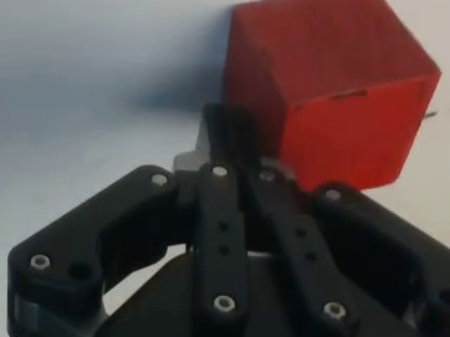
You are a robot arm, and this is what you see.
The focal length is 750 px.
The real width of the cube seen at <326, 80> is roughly 7.0 centimeters.
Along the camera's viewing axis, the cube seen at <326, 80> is 22.0 centimeters out.
